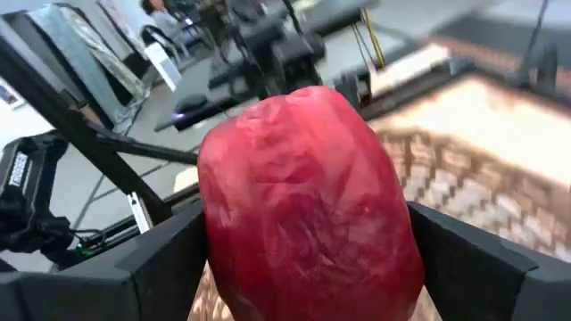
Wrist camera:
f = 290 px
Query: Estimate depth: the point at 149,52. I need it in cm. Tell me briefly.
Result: About 288.2 cm from the camera.
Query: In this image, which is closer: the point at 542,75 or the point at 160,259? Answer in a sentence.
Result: It looks like the point at 160,259 is nearer.
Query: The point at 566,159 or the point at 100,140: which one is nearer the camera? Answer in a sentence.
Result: The point at 566,159 sits closer.
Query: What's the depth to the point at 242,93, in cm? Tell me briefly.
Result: Roughly 88.0 cm.
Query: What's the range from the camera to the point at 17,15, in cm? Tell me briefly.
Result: About 326.2 cm.
